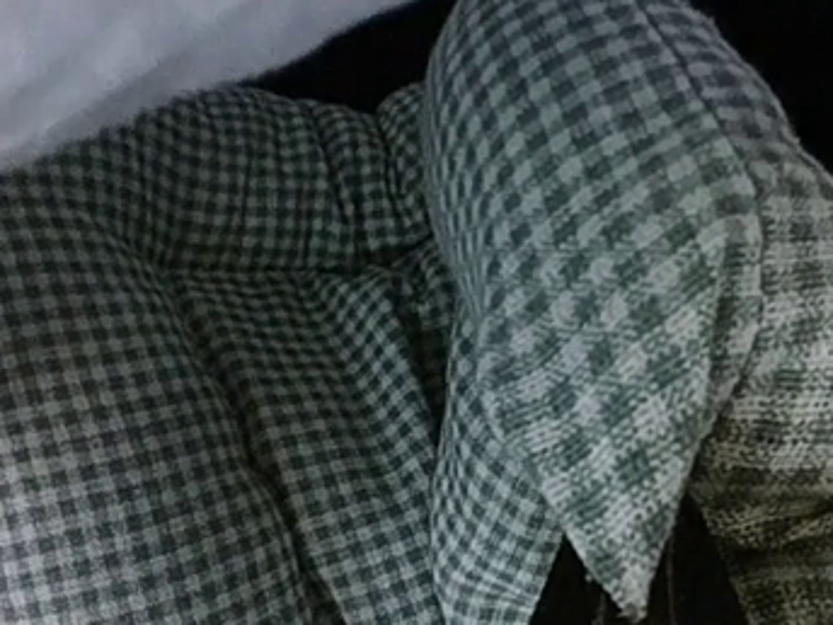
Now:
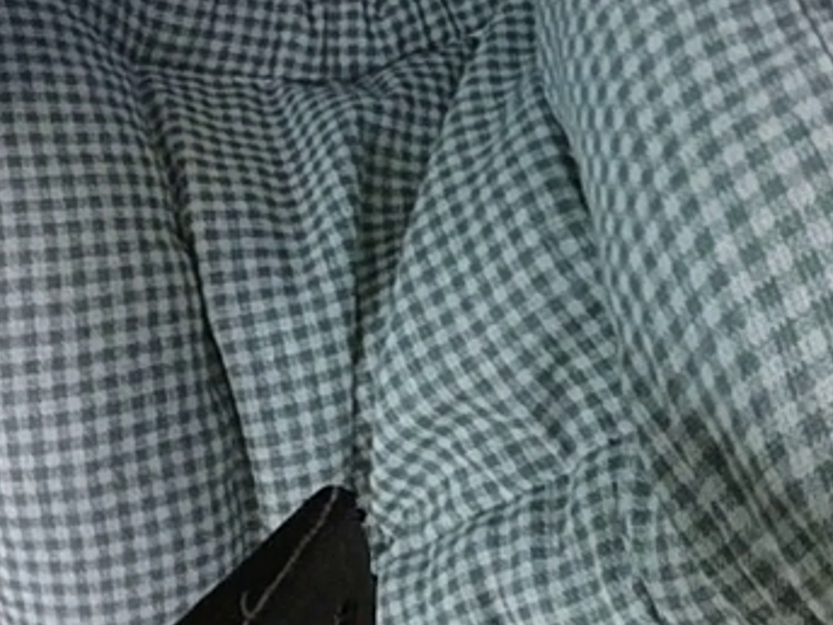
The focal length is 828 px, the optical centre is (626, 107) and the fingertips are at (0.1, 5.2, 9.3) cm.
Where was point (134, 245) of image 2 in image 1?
[217, 495]
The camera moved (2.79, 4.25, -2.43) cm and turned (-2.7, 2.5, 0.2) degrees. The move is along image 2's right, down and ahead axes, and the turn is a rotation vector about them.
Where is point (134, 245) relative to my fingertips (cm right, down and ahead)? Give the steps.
Match in image 1: (217, 495)
Lens distortion: too large to triangulate
Estimated depth ≈ 18.1 cm
Right of the camera ≈ -12.4 cm
Down from the camera ≈ 3.5 cm
Offset = (right, down, depth) - fingertips = (-12.4, 3.5, 18.1) - (0.1, 5.2, 9.3) = (-12.5, -1.7, 8.8) cm
Would closing now pinch that exact spot? no
